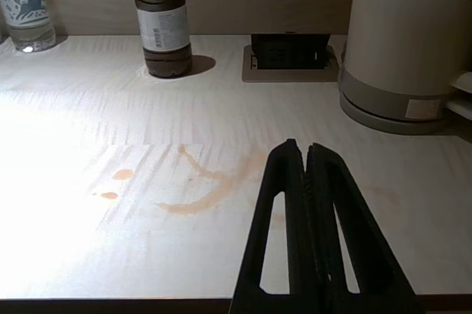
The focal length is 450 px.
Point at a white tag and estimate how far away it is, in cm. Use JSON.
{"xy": [162, 25], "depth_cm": 56.0}
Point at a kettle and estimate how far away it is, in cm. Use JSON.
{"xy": [419, 9], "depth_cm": 42.0}
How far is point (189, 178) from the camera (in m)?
0.438
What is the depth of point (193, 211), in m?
0.403
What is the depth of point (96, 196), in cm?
41.5
